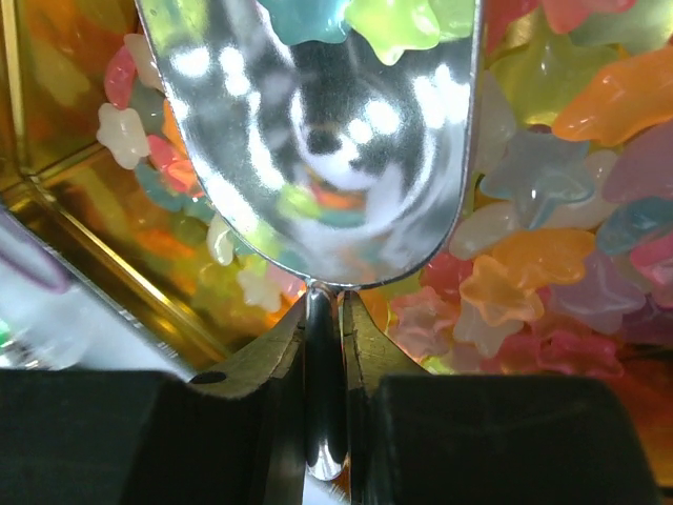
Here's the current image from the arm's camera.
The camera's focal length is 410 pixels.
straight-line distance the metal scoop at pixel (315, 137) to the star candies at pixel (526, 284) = 65 mm.
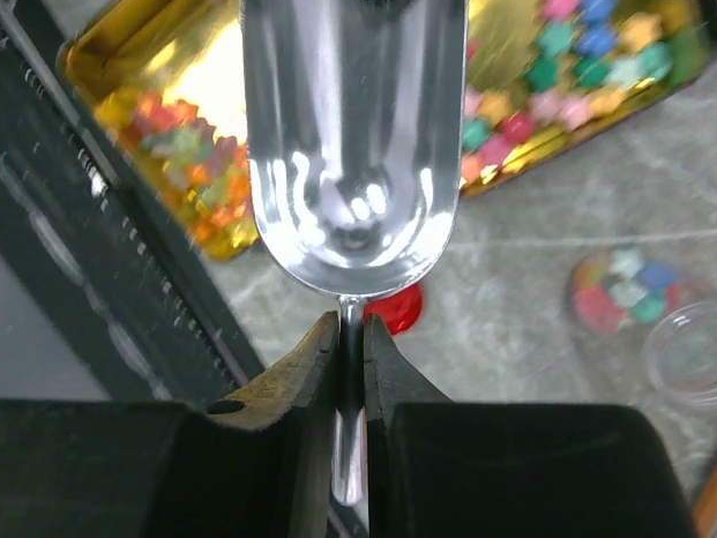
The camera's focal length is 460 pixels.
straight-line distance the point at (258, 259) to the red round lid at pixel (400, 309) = 126 mm.
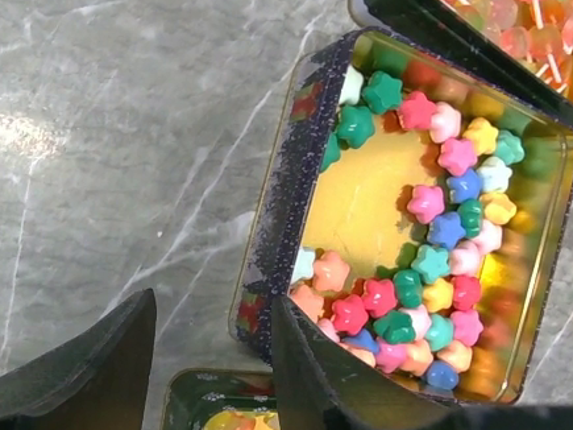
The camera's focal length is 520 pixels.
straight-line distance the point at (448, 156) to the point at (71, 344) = 275 mm.
